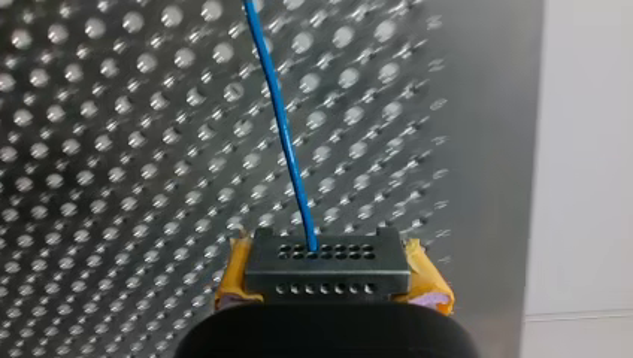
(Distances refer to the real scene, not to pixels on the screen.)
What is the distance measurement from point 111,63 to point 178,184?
73 mm

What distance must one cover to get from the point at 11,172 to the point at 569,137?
1.029ft

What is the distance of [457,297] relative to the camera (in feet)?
0.94

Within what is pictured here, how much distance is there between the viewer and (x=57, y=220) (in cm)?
28.1

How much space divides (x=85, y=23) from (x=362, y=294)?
198mm

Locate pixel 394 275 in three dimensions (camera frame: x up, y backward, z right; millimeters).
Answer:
(-21, -110, 19)

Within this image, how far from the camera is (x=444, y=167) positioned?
24.5 cm

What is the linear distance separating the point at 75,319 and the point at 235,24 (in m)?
0.24

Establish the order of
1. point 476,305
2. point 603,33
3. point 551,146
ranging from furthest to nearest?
1. point 476,305
2. point 551,146
3. point 603,33

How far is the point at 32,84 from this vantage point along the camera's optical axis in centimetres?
23.8

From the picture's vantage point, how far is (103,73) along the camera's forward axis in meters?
0.23

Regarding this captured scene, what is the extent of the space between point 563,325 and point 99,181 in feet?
1.01

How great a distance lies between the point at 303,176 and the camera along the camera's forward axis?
0.832 ft

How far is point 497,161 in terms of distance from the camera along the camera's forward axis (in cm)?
24.1

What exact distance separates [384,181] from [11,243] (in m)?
0.24

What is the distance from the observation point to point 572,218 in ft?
0.84

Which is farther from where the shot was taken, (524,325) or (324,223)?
(524,325)

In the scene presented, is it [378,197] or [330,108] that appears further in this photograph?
[378,197]

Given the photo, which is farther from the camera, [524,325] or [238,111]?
[524,325]

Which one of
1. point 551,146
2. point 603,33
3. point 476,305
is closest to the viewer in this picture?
point 603,33

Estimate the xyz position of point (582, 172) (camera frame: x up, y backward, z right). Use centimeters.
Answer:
(1.0, -24.3, 14.2)

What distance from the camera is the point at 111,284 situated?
12.08 inches

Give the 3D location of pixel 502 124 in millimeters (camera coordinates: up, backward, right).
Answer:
(34, -231, 94)
